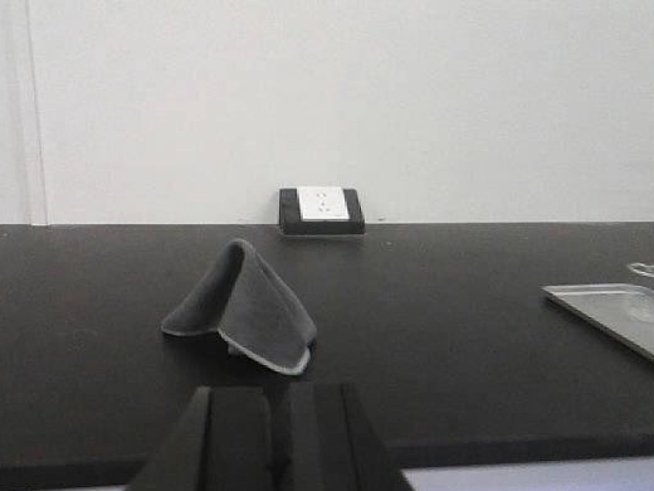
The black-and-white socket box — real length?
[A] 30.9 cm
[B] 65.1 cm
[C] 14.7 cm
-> [C]
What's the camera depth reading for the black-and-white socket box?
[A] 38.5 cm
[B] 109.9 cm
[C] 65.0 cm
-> [B]
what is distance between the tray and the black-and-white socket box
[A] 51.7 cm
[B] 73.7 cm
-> [A]
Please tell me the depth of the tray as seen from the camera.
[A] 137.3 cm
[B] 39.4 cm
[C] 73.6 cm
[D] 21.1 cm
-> [C]
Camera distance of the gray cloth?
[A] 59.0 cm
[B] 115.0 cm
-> [A]
